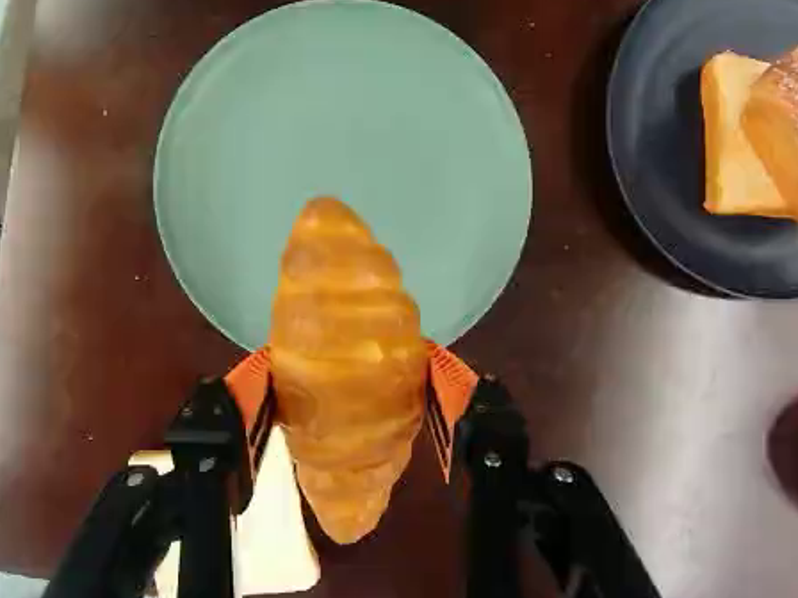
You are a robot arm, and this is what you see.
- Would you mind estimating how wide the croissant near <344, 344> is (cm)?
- 5.8 cm
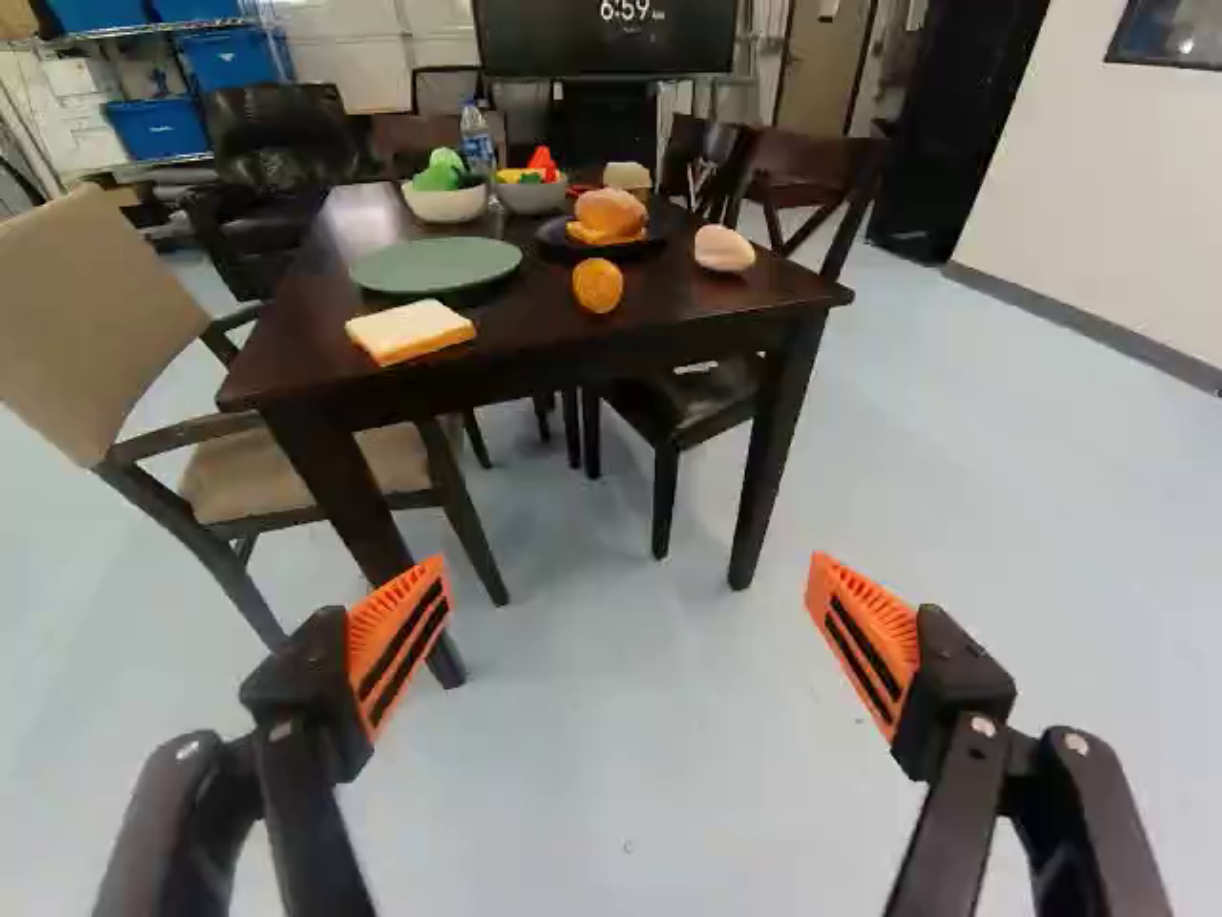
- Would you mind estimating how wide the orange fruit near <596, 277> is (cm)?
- 6.4 cm
